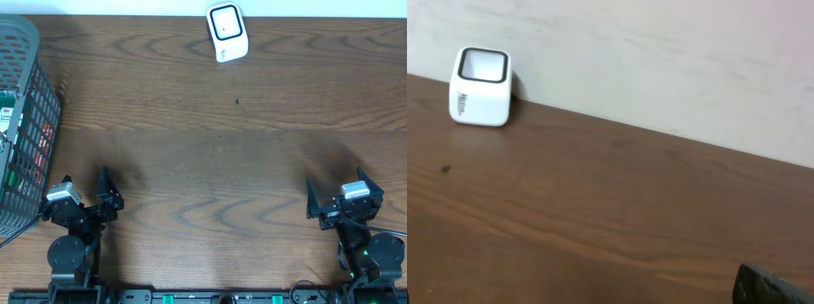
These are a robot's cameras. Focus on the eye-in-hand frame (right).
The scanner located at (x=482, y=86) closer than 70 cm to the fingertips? Yes.
